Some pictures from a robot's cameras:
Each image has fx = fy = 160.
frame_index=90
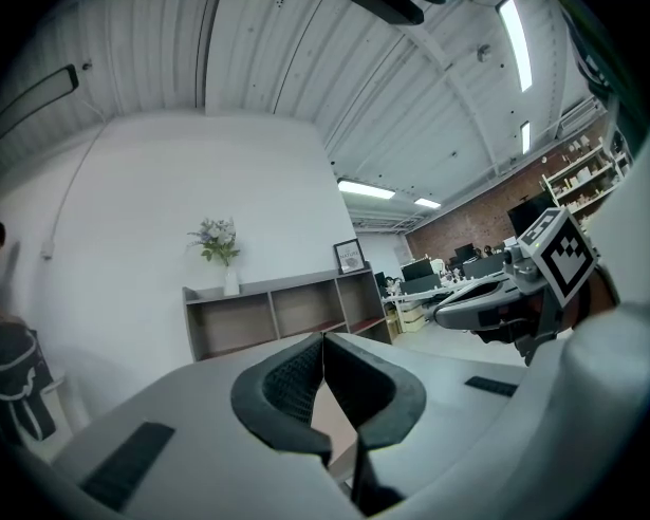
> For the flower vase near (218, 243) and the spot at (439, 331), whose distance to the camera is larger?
The spot at (439, 331)
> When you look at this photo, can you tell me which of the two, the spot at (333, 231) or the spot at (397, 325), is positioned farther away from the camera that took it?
The spot at (397, 325)
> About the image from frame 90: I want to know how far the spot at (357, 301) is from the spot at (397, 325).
2.87 metres
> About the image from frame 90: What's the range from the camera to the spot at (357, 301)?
0.95 metres
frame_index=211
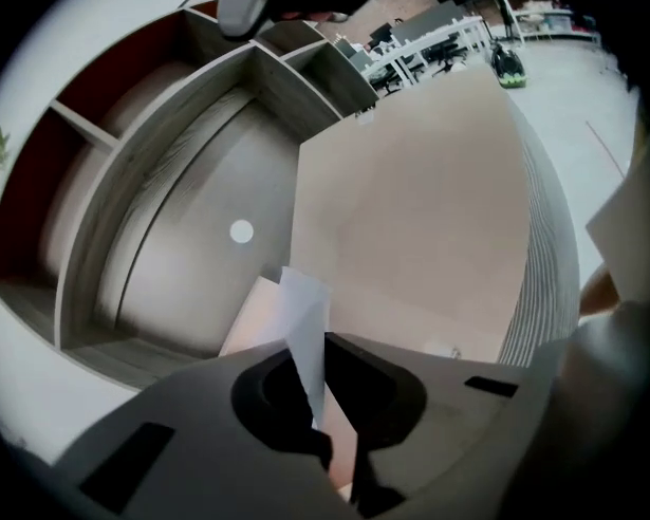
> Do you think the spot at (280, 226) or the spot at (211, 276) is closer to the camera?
The spot at (211, 276)
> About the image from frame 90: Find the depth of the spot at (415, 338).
2.56 metres
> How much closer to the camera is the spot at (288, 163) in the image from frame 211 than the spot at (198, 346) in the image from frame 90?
0.12 metres
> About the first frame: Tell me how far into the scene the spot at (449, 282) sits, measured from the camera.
2.22 metres
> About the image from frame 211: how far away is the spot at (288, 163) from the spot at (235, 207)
0.17 metres
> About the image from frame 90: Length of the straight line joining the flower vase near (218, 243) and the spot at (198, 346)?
0.40 metres
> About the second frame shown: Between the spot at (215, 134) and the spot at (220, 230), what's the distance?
0.20 metres
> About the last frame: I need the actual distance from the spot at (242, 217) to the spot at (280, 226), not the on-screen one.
0.09 metres
